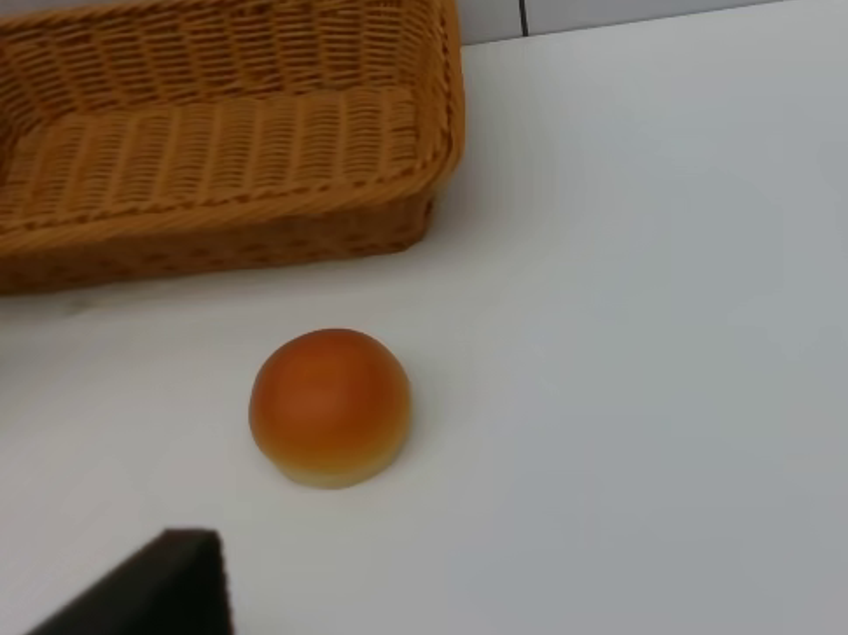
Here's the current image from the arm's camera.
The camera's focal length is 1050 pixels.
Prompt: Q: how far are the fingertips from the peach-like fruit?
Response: 317 millimeters

